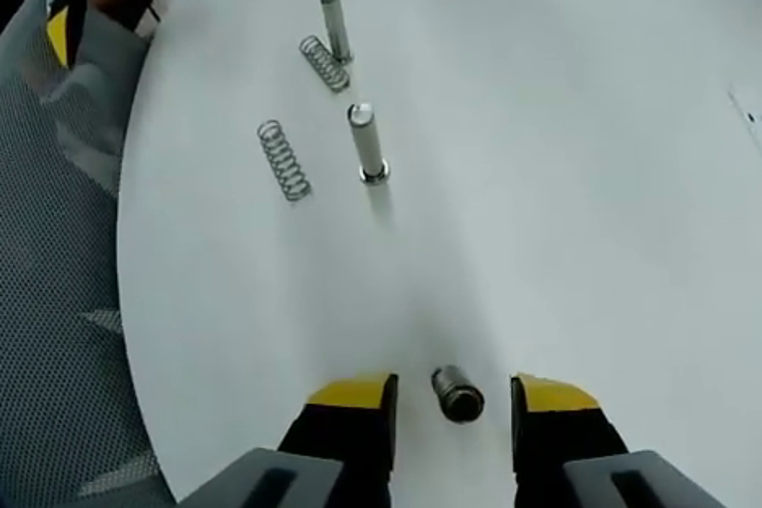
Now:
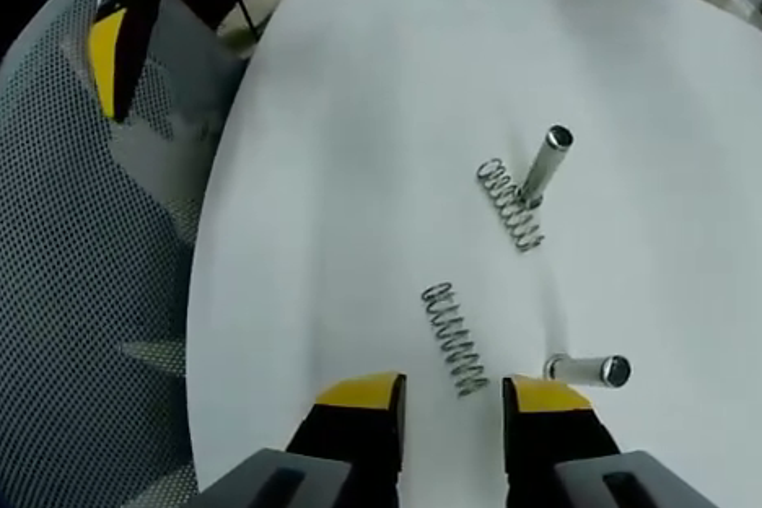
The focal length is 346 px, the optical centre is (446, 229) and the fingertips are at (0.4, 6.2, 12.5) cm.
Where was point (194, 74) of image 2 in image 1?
[115, 71]
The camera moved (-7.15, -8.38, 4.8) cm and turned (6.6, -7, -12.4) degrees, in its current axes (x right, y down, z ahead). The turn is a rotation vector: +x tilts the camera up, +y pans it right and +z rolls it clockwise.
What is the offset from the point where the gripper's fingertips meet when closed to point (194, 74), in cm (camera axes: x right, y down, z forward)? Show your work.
In image 1: (115, 71)
Lens distortion: too large to triangulate
Depth ≈ 18.8 cm
Right of the camera ≈ -18.9 cm
Down from the camera ≈ -11.6 cm
Offset = (right, down, depth) − fingertips = (-18.9, -11.6, 18.8) − (0.4, 6.2, 12.5) = (-19.3, -17.8, 6.3) cm
Is that point where the fingertips would close? no
